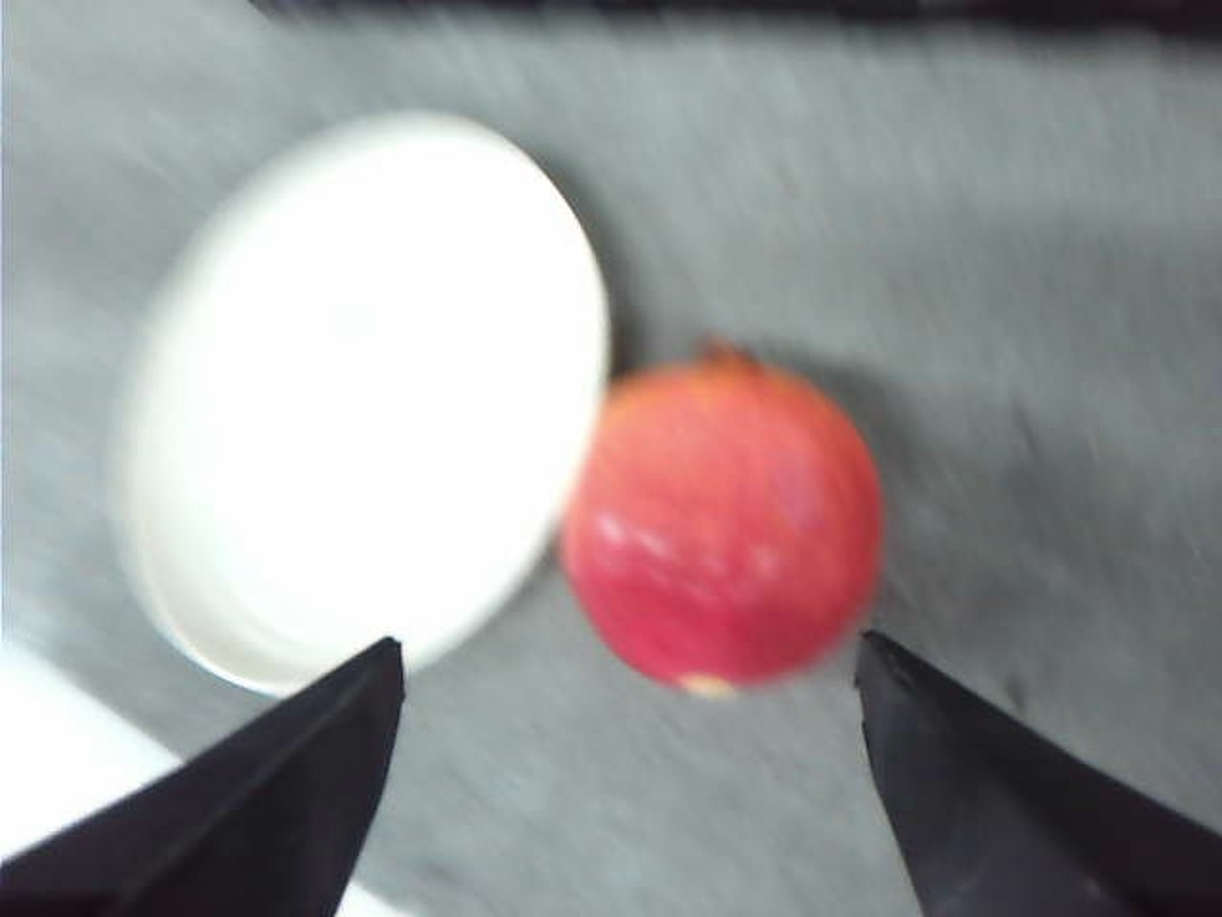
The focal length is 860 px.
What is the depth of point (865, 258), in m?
0.254
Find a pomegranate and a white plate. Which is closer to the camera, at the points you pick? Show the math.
Pomegranate: at (722, 533), depth ≈ 18.0 cm
White plate: at (363, 400), depth ≈ 31.9 cm
Compare the depths: 18.0 < 31.9
Answer: pomegranate
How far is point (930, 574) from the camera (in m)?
0.225
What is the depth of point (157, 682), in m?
0.328
